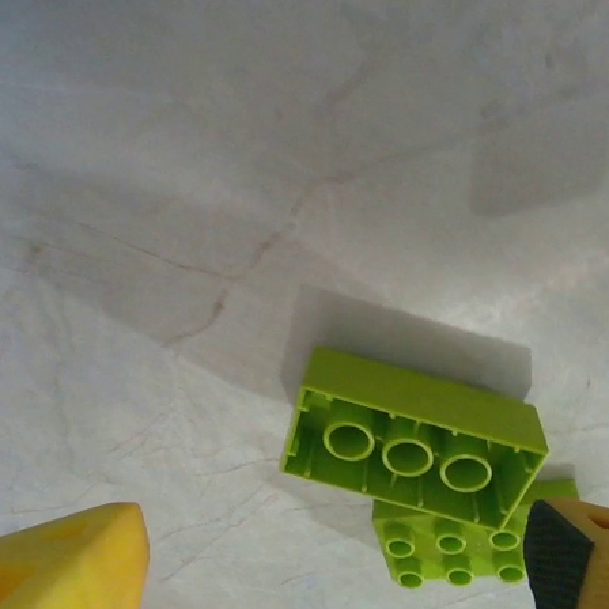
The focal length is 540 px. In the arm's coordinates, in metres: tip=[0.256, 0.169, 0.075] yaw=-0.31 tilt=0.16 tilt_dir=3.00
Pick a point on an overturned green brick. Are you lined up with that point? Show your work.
Overturned green brick: pixel (408, 434)
Where the gripper would land: (364, 379)
Offset right in the image ≈ 0.012 m
Offset up in the image ≈ -0.014 m
Image right, in the arm's axes = (cos(yaw), sin(yaw)) = (cos(-0.31), sin(-0.31)) = (0.952, -0.305)
Image up, in the arm's axes = (-sin(yaw), cos(yaw)) = (0.305, 0.952)
Move = offset right * image right + offset up * image up = 0.012 * (0.952, -0.305) + (-0.014) * (0.305, 0.952) = (0.007, -0.017) m
Target = tip + move = (0.256, 0.169) + (0.007, -0.017) = (0.263, 0.152) m
Length of the move = sqrt(0.007^2 + (-0.017)^2) = 0.018 m
Lined up (within 0.02 m)? 0.018 < 0.02, so yes
